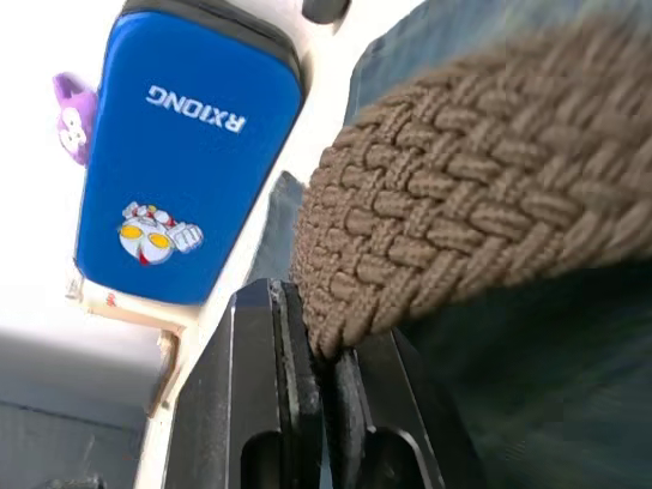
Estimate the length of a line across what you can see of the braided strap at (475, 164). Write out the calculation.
Actual size ≈ 3.0 cm
Edge pixels: (445, 68), (514, 285)
Size in pixels = √((514 - 445)² + (285 - 68)²) = 228 px
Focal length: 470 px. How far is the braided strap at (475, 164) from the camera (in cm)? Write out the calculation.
Distance = focal length · actual size / size in pixels = 470 · 3.0 / 228 = 6.2 cm
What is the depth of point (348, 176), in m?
0.069
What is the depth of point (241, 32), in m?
0.478
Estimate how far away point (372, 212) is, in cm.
6.5
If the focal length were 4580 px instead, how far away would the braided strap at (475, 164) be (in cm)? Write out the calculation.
Distance = focal length · actual size / size in pixels = 4580 · 3.0 / 228 = 60.3 cm
